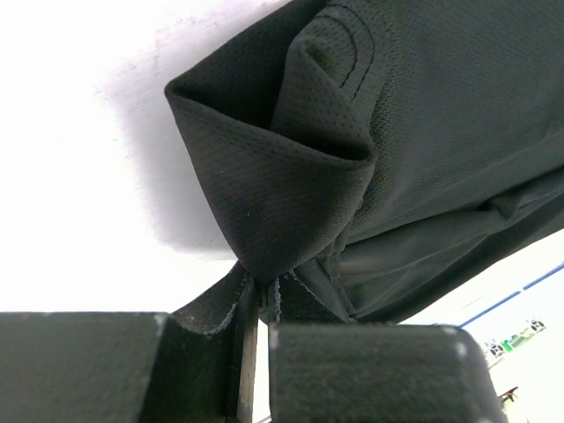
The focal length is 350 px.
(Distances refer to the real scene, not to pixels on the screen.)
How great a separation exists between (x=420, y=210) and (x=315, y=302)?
115mm

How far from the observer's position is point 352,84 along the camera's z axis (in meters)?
0.095

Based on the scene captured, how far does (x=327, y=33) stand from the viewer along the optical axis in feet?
0.276

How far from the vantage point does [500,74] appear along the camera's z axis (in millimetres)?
128

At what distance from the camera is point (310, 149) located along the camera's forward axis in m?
0.084

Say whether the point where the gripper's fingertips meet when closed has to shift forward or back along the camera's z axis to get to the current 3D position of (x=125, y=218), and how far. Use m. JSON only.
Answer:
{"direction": "back", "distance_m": 0.035}

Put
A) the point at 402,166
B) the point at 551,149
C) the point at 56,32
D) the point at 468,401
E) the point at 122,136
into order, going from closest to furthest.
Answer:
the point at 468,401 < the point at 56,32 < the point at 122,136 < the point at 402,166 < the point at 551,149

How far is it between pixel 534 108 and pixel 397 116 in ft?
0.269

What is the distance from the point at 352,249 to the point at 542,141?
0.114 meters

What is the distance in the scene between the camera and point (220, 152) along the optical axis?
87mm

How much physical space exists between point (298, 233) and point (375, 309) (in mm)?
183

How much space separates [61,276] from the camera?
0.392 ft

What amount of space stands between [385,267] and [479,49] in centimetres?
11.7

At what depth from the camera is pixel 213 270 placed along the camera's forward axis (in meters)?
0.155

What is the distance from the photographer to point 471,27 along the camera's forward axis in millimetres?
108

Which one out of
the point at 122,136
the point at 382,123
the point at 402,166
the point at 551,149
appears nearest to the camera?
the point at 122,136

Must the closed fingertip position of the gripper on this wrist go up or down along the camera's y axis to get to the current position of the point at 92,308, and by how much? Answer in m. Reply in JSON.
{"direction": "down", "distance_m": 0.021}

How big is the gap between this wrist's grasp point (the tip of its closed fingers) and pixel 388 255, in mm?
76

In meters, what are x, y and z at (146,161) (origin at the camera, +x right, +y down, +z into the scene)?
(-0.040, -0.015, 0.102)

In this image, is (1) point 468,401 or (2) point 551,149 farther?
(2) point 551,149

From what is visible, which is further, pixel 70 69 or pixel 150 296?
pixel 150 296

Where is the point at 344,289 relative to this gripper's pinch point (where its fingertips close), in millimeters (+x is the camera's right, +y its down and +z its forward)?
(45, 28, 61)

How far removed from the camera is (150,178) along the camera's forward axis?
4.20 inches

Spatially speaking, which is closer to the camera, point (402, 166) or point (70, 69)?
point (70, 69)

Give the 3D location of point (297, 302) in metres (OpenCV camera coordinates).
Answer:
(0.004, 0.022, 0.087)

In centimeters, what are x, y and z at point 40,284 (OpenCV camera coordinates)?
(-8.3, 2.4, 11.8)

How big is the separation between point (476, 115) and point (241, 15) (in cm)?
10.5
